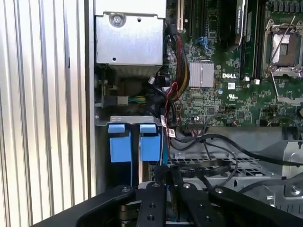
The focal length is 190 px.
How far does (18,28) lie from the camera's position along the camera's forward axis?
0.31 m

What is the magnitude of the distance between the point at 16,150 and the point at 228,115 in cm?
38.6

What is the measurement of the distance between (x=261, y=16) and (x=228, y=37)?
3.98 inches

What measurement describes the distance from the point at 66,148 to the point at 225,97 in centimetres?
30.3

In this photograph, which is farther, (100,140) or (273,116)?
(273,116)

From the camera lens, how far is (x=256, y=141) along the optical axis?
36.8 cm

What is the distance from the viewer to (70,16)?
0.32 m

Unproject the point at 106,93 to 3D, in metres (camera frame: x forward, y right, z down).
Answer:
(0.207, -0.050, -0.025)

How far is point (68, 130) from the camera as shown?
0.34 meters

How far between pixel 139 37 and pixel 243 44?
0.24m

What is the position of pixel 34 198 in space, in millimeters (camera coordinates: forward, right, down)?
(339, -214, 151)

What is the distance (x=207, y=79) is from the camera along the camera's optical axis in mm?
325

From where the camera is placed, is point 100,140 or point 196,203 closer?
point 196,203

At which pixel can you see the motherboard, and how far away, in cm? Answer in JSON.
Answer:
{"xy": [227, 85], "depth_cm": 33.9}

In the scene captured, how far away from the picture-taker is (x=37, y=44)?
0.32 meters

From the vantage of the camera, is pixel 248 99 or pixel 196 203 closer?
pixel 196 203

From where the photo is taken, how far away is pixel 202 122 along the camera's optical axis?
0.34 m

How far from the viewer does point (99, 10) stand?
0.548 ft
